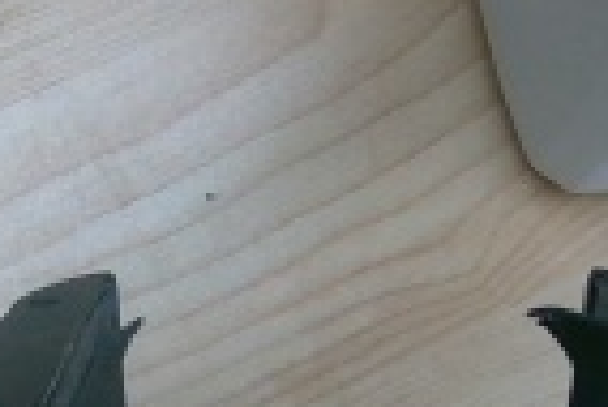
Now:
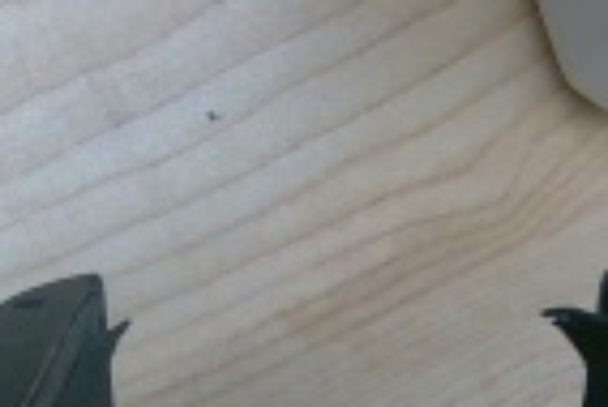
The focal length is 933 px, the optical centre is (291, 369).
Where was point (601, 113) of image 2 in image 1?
[563, 193]
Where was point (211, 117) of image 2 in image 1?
[209, 198]
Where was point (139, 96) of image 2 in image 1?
[143, 178]
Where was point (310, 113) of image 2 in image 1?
[298, 193]
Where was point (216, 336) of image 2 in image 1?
[212, 395]
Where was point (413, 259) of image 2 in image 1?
[392, 324]
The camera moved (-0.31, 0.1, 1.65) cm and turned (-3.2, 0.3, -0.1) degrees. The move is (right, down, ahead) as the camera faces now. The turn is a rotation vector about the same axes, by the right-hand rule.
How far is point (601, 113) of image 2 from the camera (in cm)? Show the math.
Same point in image 1: (563, 193)
Lens distortion: small
Without the rotation = (563, 193) rotated by (3.2, -0.3, 0.1) degrees = (561, 139)
Shift in x = 561 - 601 = -40 px
Pixels from centre = 561 - 291 = 270 px
Depth = (focal length * move right - pixels from centre * move ahead) / shift = (933 * (-0.31) - 270 * 1.65) / (-40) = (-289.23 - 445.5) / (-40) = -734.73 / (-40) = 18.4 cm
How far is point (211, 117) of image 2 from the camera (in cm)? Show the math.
Same point in image 1: (209, 198)
Lens distortion: small
Without the rotation = (209, 198) rotated by (3.2, -0.3, 0.1) degrees = (203, 143)
Shift in y = 143 - 117 = 26 px
Pixels from centre = 143 - 369 = -226 px
Depth = (focal length * move down - pixels from centre * move ahead) / shift = (933 * 0.1 - (-226) * 1.65) / 26 = (93.3 - (-372.9)) / 26 = 466.2 / 26 = 17.9 cm
